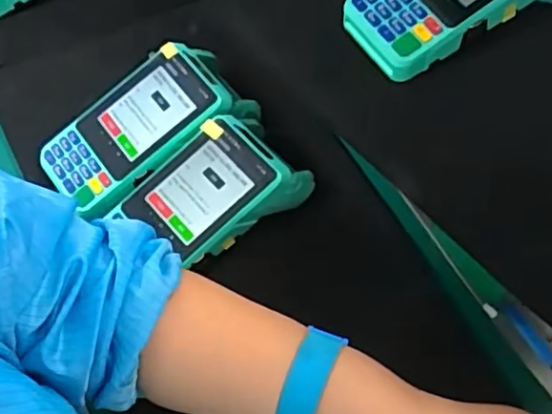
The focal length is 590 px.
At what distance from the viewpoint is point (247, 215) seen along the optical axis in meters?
0.42

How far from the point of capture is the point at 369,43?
0.42 meters

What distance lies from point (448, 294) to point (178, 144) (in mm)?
238

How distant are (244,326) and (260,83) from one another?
24.1 centimetres

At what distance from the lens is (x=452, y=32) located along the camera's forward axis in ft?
1.29

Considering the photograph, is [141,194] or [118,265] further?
[141,194]

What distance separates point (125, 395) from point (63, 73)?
1.149ft

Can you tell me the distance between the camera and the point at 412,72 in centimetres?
40.1

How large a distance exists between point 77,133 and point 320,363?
28.4 cm

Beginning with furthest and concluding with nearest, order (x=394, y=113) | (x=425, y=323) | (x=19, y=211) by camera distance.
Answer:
(x=394, y=113)
(x=425, y=323)
(x=19, y=211)

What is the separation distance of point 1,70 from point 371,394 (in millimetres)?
447

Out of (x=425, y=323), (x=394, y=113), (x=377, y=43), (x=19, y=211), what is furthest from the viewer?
(x=394, y=113)

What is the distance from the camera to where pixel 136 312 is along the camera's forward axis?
0.967 feet

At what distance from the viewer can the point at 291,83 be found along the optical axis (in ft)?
1.59

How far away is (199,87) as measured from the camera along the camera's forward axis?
47.0 centimetres

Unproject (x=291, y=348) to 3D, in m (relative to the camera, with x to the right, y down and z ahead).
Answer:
(0.008, 0.080, 0.322)

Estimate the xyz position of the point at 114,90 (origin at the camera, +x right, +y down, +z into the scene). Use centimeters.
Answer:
(-13.1, -9.1, 48.8)

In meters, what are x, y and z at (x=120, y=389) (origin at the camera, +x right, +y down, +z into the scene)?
(-0.083, 0.097, 0.299)

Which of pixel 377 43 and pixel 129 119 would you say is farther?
pixel 129 119

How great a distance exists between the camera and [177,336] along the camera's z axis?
0.32 m

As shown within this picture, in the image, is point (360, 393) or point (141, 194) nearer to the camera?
point (360, 393)

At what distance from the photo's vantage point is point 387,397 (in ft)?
1.02
